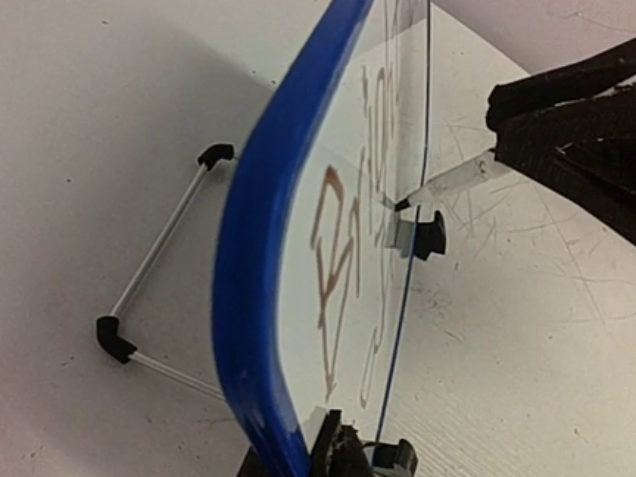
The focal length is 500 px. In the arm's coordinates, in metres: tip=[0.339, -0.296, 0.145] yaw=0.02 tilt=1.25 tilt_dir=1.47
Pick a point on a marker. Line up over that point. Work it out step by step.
Marker: pixel (483, 168)
Spot straight below the gripper: (310, 443)
Offset right in the image ~ 0.049 m
Offset up in the image ~ 0.080 m
Image right, in the arm's axes = (cos(yaw), sin(yaw)) = (cos(0.02), sin(0.02)) = (1.000, 0.020)
Image up, in the arm's axes = (-sin(yaw), cos(yaw)) = (-0.020, 1.000)
Move = offset right * image right + offset up * image up = 0.049 * (1.000, 0.020) + 0.080 * (-0.020, 1.000) = (0.047, 0.081) m
Goal = tip + move = (0.339, -0.296) + (0.047, 0.081) = (0.386, -0.215) m
Length of the move = sqrt(0.047**2 + 0.081**2) = 0.094 m
Lined up before moving (within 0.02 m)? 0.094 >= 0.02, so no
